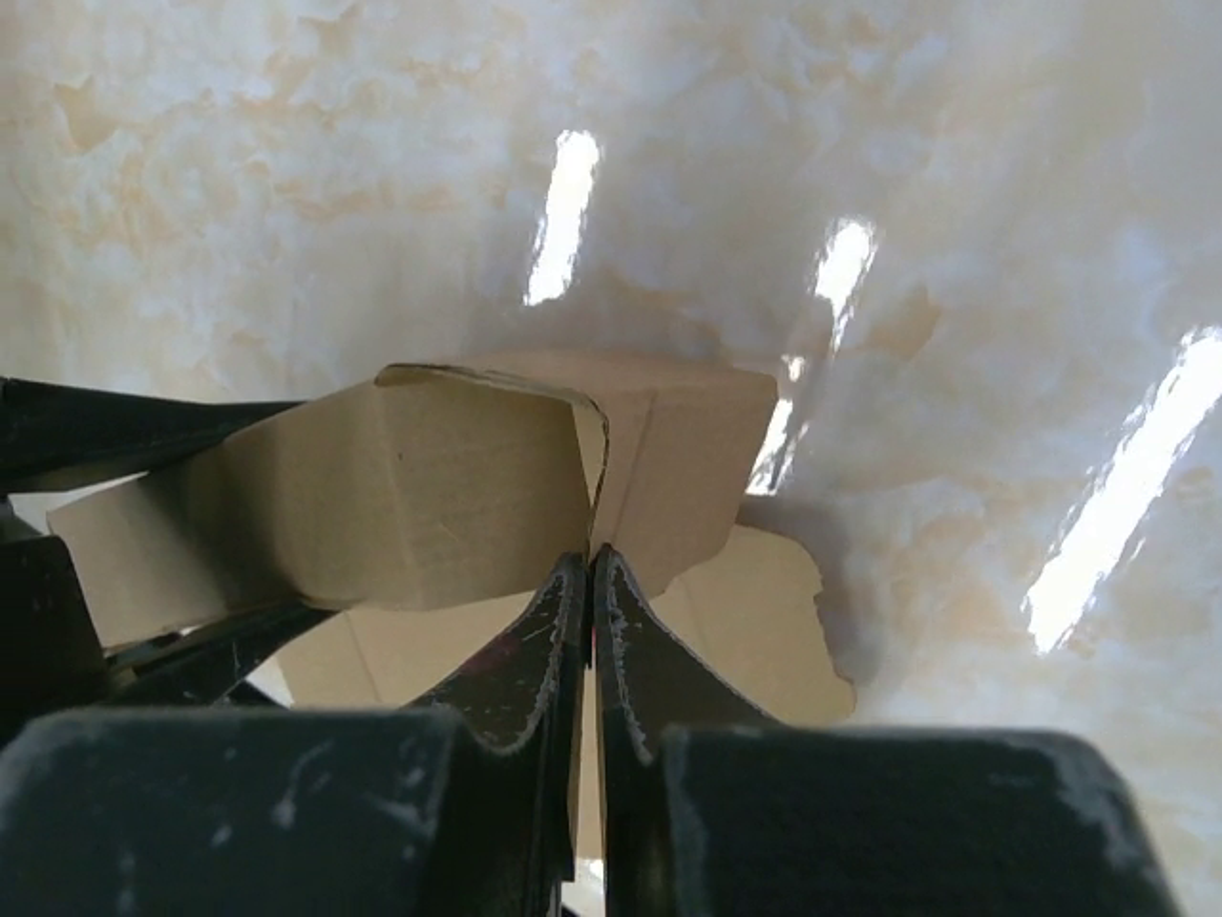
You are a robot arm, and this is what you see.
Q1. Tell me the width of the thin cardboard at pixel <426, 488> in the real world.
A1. About 5.0 cm, judging by the image.

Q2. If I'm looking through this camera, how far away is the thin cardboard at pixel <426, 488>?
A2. That's 15.1 cm.

